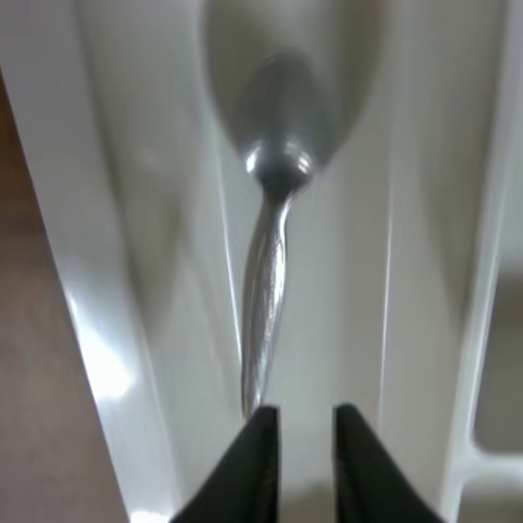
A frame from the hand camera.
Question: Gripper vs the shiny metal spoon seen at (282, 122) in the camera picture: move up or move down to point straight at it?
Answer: Up

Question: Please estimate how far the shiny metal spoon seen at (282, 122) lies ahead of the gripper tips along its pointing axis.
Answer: 68 millimeters

